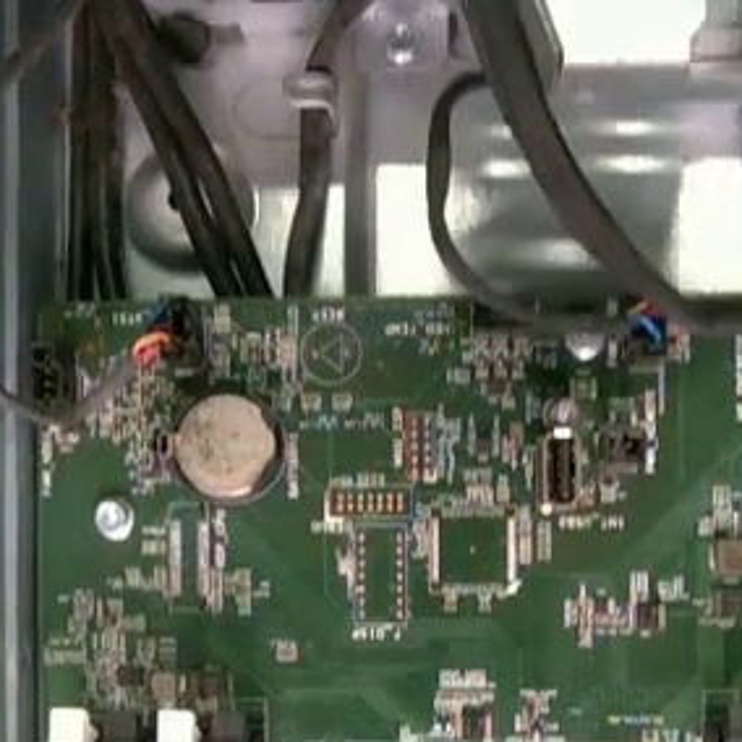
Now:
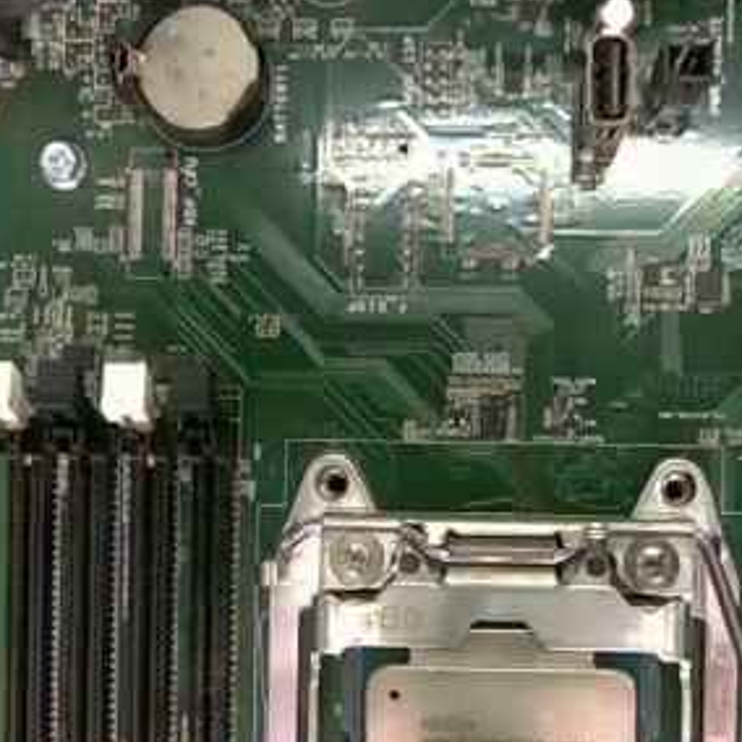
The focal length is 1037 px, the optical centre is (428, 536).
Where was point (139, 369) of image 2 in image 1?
[188, 716]
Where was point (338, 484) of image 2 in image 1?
out of view
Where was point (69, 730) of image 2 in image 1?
out of view
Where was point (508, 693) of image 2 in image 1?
out of view
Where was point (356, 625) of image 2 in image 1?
out of view
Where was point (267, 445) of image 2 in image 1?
out of view
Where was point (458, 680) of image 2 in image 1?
out of view
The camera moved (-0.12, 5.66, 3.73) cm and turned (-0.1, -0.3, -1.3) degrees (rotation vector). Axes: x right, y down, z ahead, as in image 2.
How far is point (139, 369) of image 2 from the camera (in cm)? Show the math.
In image 1: (188, 716)
Lens distortion: small
Corrected for the turn = (188, 716) rotated by (0.1, 0.3, 1.3) degrees = (190, 708)
Shift in y = 708 − 369 = 339 px
Pixels from centre = 708 − 536 = 172 px
Depth = (focal length × move down − pixels from centre × move ahead) / shift = (1037 × 5.66 − 172 × 3.73) / 339 = (5869.42 − 641.56) / 339 = 5227.86 / 339 = 15.4 cm
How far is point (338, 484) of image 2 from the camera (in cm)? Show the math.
In image 1: out of view, so can't triangulate
Estimated depth ≈ 17.3 cm
